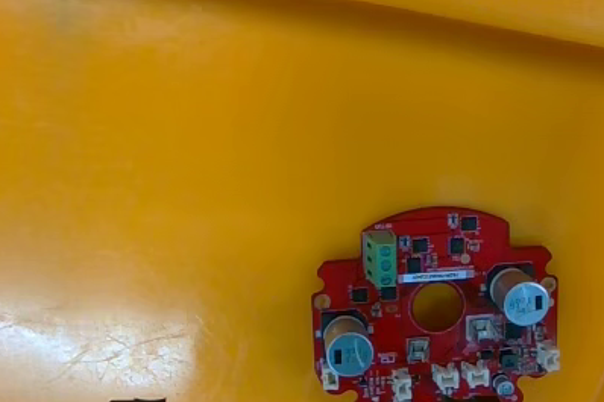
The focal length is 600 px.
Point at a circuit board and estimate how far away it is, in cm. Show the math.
Location: (383, 323)
Edge pixels: (313, 326), (556, 321)
Apparent span = sqrt((556 - 313)^2 + (326 - 321)^2) = 243 px
True span: about 9.2 cm
Distance = focal length * true span / apparent span = 600 * 9.2 / 243 = 22.7 cm
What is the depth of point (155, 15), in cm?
18.9
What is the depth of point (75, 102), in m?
0.196
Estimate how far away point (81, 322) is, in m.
0.219
